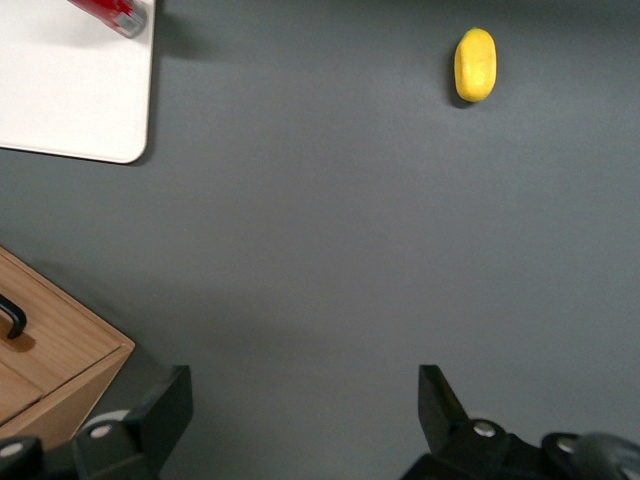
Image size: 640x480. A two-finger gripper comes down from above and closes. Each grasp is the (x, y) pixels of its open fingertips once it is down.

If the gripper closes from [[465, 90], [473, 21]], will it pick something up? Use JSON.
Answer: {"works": false, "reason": "finger_hits_object"}

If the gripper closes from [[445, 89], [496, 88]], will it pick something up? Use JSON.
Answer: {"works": true}

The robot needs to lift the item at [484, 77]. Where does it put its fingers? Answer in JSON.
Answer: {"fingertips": [[442, 72], [498, 67]]}

